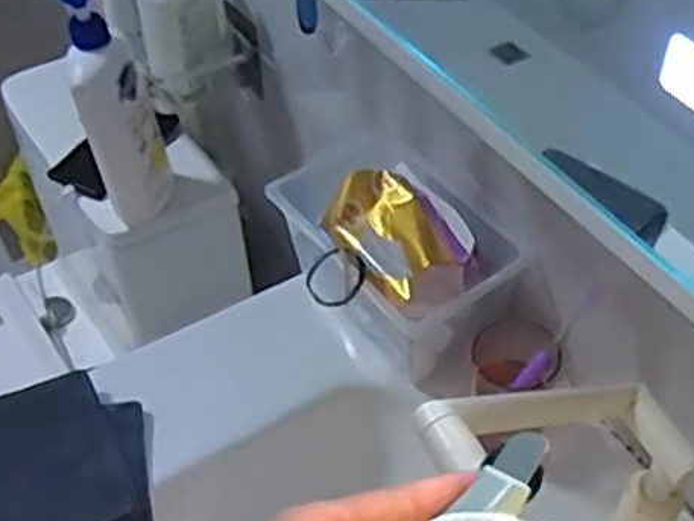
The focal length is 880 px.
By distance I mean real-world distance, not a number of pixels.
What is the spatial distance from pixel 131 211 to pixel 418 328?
49.7 centimetres

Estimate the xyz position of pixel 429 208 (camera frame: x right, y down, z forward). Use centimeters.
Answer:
(7.0, -4.2, 74.8)

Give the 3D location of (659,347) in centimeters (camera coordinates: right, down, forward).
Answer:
(25.4, 6.9, 68.7)

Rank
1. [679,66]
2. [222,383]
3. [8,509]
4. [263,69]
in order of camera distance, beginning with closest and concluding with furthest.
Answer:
[679,66] < [8,509] < [222,383] < [263,69]

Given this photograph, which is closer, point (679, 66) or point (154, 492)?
point (679, 66)

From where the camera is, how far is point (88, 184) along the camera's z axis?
1.108 metres

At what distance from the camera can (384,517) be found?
32.9 cm

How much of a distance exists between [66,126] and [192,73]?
0.339m

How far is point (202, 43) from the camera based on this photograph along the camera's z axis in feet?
3.436

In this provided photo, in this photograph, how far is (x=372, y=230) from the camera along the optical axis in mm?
757

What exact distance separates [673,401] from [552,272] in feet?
0.484

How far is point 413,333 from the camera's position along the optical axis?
2.284 feet

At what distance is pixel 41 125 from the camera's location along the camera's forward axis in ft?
4.350

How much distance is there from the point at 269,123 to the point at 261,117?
0.50 inches

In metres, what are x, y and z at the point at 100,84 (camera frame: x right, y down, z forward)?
(-0.236, -0.168, 0.935)

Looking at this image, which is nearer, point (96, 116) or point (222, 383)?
point (222, 383)

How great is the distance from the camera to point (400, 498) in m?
0.331

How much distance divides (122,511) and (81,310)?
0.764 meters

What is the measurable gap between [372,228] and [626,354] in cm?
23.7

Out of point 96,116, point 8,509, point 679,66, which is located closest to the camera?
point 679,66

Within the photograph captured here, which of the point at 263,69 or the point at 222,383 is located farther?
the point at 263,69

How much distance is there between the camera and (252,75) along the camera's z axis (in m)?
1.093

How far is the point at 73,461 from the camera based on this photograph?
719 millimetres
